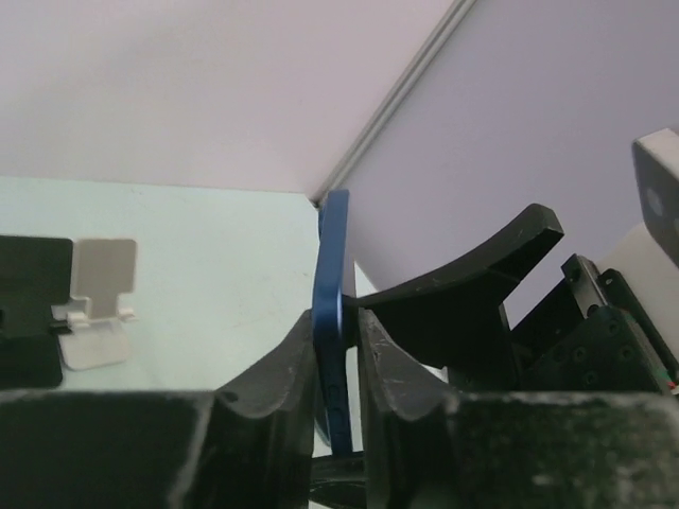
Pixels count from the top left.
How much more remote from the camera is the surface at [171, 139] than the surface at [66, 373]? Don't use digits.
nine inches
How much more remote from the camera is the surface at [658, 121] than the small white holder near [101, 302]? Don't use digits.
eight inches
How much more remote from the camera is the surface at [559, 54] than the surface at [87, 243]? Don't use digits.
twelve inches
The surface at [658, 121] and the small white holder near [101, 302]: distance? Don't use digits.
thirty-three inches
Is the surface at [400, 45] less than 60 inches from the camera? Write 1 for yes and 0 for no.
1
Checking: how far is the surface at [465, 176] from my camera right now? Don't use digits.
thirty-three inches
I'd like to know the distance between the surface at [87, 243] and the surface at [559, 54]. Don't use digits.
thirty-one inches
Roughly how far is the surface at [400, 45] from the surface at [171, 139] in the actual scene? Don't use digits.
eighteen inches
